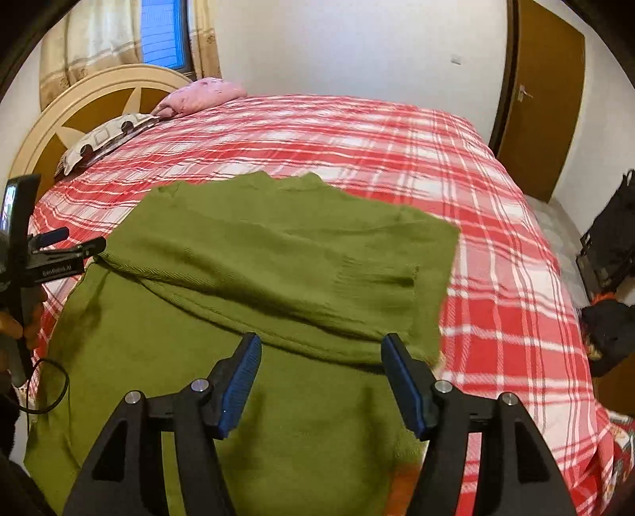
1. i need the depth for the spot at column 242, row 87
Roughly 126.8 cm.
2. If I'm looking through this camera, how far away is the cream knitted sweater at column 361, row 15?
I can't answer that: there isn't a cream knitted sweater in the photo.
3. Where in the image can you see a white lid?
This photo doesn't show any white lid.
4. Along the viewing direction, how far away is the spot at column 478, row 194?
Its depth is about 32.3 cm.
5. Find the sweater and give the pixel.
column 254, row 270
